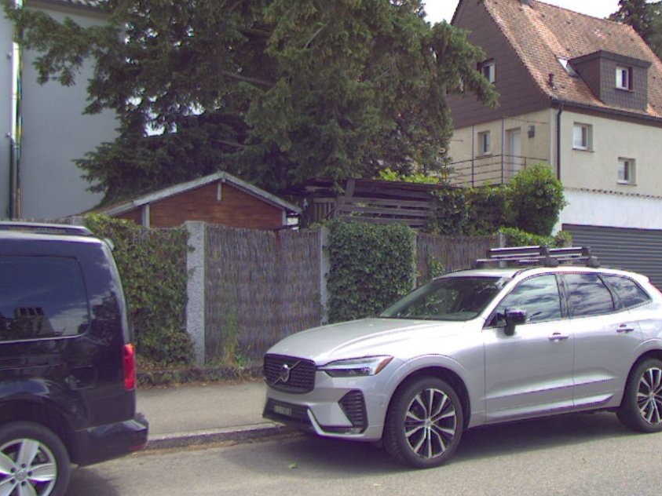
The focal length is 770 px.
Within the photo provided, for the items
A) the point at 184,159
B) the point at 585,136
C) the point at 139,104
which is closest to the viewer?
the point at 139,104

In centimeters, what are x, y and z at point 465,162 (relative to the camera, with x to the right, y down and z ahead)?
(493, -305, 2855)

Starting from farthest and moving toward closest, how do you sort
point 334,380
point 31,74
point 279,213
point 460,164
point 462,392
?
point 460,164
point 31,74
point 279,213
point 462,392
point 334,380

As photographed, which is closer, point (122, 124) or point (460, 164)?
point (122, 124)

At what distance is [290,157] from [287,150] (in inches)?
13.5

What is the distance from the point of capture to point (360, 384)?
609cm

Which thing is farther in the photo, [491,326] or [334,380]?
[491,326]

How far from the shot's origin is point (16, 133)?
16327mm

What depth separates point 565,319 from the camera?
24.2 ft

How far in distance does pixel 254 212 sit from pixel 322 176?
1.29 m

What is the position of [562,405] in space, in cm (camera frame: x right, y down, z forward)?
(217, 142, 731)

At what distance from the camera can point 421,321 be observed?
6612 millimetres

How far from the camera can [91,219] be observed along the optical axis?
9.48m

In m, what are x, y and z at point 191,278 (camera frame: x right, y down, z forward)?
(-1.87, 0.38, 10.28)

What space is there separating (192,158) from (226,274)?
4.52 metres

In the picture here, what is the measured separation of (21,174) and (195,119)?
388 cm

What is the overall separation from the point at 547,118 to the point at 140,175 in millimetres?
15954

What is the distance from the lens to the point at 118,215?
973cm

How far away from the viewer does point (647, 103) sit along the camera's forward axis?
28.7 m

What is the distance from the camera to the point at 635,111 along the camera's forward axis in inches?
1096

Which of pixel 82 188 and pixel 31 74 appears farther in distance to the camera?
pixel 82 188

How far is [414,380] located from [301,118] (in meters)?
7.62

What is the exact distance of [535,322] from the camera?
7.18 meters
